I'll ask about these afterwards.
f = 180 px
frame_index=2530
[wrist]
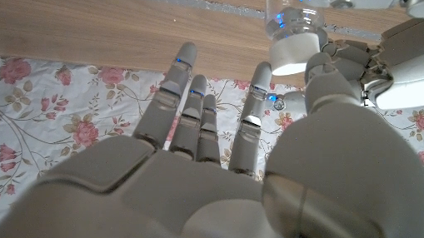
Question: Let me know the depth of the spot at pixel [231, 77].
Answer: Estimated at 562 millimeters.

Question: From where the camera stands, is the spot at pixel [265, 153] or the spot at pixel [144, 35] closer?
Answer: The spot at pixel [144, 35] is nearer.

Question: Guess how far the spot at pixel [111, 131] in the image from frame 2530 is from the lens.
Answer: Close to 510 millimeters.

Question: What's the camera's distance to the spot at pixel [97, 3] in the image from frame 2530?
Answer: About 318 millimeters.

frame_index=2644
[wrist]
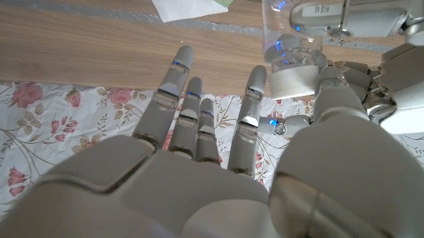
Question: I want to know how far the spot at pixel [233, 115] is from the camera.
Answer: Its depth is about 568 millimeters.

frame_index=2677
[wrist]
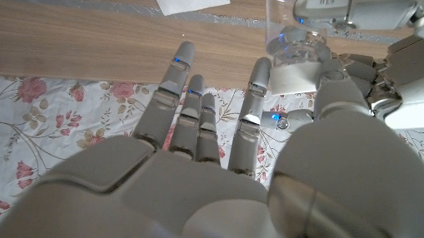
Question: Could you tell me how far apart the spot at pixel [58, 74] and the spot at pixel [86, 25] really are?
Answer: Approximately 235 millimeters.

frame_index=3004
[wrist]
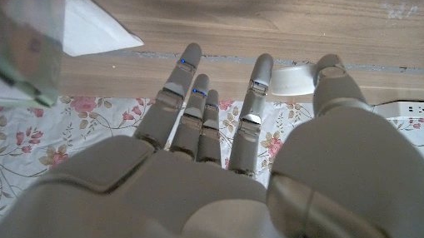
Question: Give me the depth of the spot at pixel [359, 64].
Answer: 278 millimeters, roughly.

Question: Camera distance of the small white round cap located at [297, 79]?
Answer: 122 millimeters or so.

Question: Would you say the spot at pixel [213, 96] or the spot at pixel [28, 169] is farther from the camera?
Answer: The spot at pixel [28, 169], I'd say.

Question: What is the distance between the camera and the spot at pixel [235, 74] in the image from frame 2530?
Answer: About 541 millimeters.

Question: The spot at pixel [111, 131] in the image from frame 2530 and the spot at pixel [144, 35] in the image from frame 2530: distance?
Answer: Approximately 255 millimeters.

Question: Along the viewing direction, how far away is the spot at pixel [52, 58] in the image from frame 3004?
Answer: 107 millimeters.

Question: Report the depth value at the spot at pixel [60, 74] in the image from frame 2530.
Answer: That's 509 millimeters.

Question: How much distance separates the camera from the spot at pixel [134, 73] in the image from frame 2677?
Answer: About 479 millimeters from the camera.

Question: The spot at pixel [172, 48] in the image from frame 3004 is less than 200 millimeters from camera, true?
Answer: no

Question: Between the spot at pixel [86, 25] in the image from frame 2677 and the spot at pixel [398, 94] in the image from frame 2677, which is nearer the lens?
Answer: I'd say the spot at pixel [398, 94] in the image from frame 2677.

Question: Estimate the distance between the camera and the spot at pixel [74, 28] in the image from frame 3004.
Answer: 209 millimeters from the camera.

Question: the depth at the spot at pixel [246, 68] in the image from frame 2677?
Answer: Approximately 455 millimeters.

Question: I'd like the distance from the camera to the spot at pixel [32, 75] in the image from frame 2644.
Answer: Roughly 465 millimeters from the viewpoint.

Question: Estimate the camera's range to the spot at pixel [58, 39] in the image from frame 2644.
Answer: It's roughly 351 millimeters from the lens.

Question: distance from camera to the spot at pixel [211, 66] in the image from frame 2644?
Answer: 428 millimeters from the camera.

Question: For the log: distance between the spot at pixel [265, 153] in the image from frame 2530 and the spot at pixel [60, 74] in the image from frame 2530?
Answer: They're about 588 millimeters apart.

